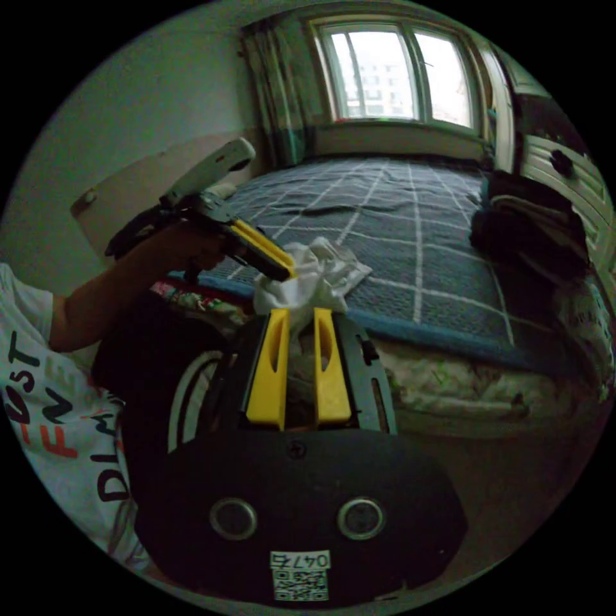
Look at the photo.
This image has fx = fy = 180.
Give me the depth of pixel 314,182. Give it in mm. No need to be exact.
850
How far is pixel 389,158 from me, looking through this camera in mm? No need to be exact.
1283
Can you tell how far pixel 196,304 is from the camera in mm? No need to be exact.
359
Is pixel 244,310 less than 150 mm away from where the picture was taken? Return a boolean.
false
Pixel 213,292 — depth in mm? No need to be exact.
360
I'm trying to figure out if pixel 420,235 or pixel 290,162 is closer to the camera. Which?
pixel 420,235
